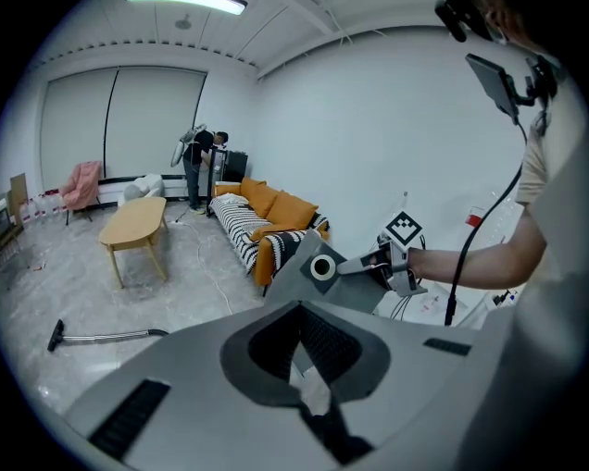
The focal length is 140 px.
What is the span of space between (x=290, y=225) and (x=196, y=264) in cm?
98.3

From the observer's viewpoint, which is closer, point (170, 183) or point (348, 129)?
point (348, 129)

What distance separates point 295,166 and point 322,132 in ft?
1.597

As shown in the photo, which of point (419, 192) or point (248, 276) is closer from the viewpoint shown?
point (419, 192)

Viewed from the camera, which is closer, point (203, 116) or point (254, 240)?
point (254, 240)

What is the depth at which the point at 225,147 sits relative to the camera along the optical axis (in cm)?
193.3

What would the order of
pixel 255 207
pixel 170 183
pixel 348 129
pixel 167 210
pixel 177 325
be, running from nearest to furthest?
pixel 177 325 → pixel 348 129 → pixel 255 207 → pixel 167 210 → pixel 170 183

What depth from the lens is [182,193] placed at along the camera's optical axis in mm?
2306

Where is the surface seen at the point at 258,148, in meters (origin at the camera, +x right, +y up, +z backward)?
(-0.615, 1.500, -2.152)

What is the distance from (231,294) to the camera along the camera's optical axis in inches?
41.04

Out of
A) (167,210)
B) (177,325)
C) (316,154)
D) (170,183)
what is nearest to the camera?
(177,325)

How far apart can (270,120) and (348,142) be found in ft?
4.921

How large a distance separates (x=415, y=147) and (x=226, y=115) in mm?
2964

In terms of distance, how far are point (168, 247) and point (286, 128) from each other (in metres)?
2.045

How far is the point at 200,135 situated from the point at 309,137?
162.0 cm

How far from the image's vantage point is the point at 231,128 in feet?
7.039

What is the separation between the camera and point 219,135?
1724 millimetres

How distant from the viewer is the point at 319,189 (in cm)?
136.1

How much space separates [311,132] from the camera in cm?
131.9

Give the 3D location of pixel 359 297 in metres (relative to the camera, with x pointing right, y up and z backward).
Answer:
(0.136, -0.130, -0.264)

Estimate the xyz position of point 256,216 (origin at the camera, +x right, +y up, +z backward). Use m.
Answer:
(-0.435, 0.210, -1.551)

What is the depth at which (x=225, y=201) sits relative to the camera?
1.712 meters

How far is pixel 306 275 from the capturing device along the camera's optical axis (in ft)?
1.106
